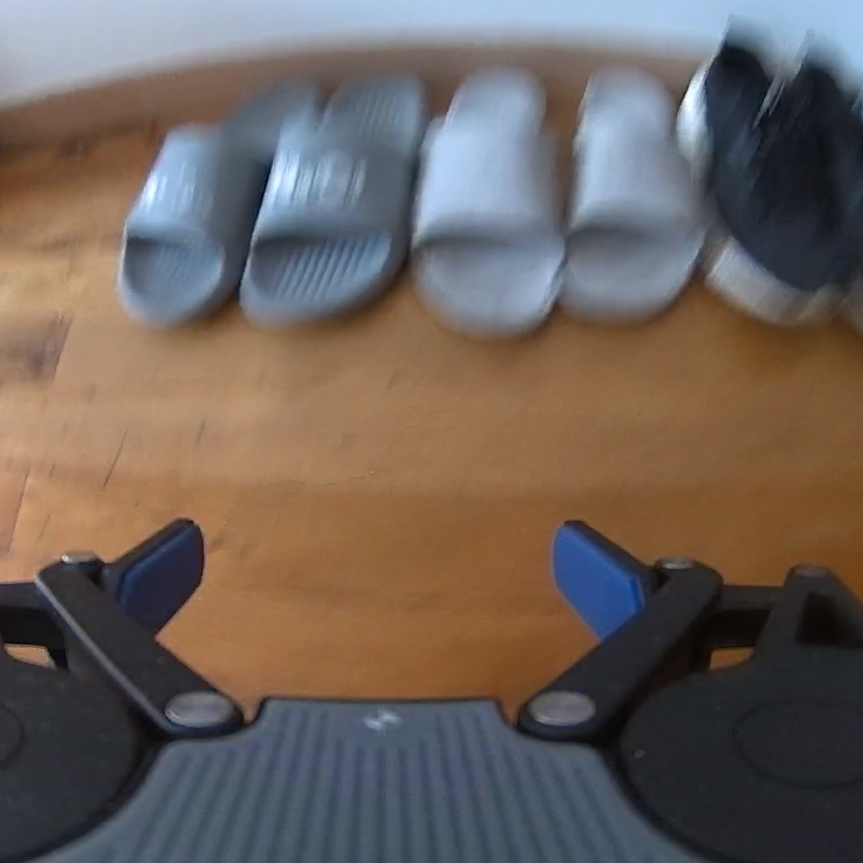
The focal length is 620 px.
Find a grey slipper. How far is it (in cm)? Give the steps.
Location: (331, 225)
Opposite edges: (268, 184), (409, 216)
Span in the image = sqrt((409 - 268)**2 + (216 - 184)**2) = 145 px
Physical span ~ 10.1 cm
Depth = focal length * physical span / span in the image = 620 * 10.1 / 145 = 43.2 cm
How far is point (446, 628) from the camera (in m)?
0.311
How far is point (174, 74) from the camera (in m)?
0.537
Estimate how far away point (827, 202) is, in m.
0.366
